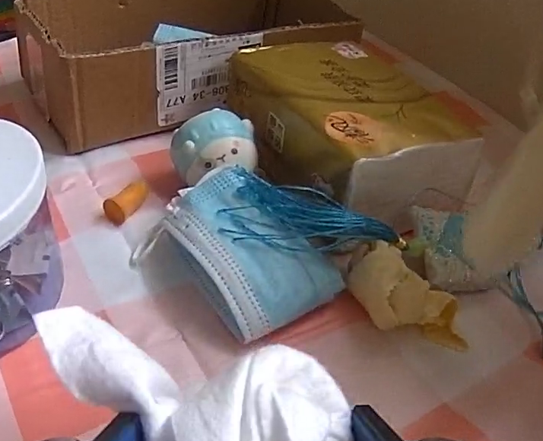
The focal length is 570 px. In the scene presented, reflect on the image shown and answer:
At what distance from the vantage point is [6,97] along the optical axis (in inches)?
15.71

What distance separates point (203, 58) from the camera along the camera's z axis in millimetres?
348

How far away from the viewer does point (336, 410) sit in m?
0.13

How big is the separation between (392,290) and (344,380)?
0.04 m

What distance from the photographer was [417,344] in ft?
0.83

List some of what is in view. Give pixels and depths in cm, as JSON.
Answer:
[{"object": "orange cap", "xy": [125, 201], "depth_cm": 29.4}, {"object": "light-blue sachet", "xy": [448, 247], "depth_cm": 27.9}, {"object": "blue face mask", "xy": [250, 258], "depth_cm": 25.3}, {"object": "open cardboard box", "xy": [174, 61], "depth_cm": 33.8}, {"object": "gold tissue pack", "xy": [334, 114], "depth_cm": 28.9}, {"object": "blue tassel", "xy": [303, 220], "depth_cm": 26.6}]

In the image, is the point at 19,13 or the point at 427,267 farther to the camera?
the point at 19,13

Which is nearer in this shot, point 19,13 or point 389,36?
point 19,13

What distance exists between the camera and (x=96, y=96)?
324 mm

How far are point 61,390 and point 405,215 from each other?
19.8 cm

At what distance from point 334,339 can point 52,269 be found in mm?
133

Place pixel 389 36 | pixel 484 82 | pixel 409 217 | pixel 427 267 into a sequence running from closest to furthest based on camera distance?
pixel 427 267 → pixel 409 217 → pixel 484 82 → pixel 389 36

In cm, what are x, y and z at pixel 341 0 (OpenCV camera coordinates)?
(7.8, -24.7, 59.7)

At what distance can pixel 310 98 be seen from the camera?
30.0 cm

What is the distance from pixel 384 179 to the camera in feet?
0.91

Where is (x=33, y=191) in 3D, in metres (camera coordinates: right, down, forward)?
(-0.094, -0.013, 0.213)

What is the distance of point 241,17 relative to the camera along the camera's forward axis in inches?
19.29

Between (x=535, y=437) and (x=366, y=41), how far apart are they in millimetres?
424
